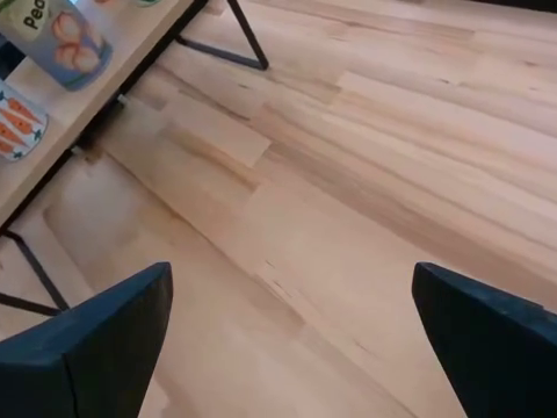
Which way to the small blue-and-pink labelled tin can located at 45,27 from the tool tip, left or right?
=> Left.
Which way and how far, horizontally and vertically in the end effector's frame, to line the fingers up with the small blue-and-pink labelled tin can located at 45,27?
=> Left 7.9 inches, then up 3.6 inches.
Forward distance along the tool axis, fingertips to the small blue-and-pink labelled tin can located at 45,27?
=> 10.5 inches.
